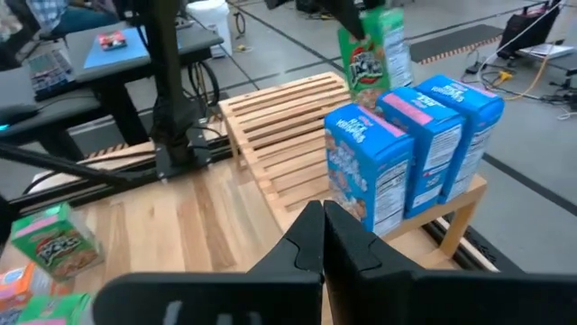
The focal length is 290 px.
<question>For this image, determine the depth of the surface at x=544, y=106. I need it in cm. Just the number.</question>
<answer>225.3</answer>
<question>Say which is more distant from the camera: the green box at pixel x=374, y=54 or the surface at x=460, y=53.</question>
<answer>surface at x=460, y=53</answer>
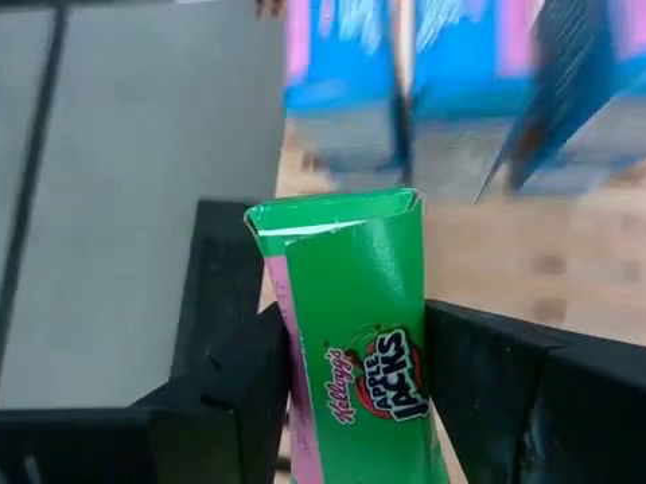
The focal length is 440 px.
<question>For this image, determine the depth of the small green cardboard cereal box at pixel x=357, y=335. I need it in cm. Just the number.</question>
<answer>8.6</answer>
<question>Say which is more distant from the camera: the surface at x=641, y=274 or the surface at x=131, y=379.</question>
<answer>surface at x=131, y=379</answer>
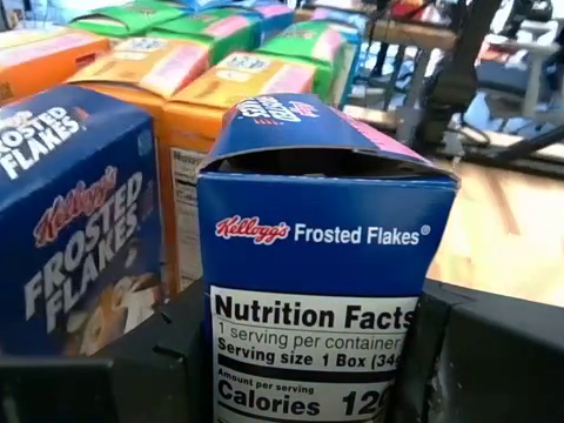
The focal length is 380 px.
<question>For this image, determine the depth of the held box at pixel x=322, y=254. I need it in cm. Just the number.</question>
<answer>6.7</answer>
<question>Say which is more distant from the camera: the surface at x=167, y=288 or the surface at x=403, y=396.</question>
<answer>surface at x=167, y=288</answer>
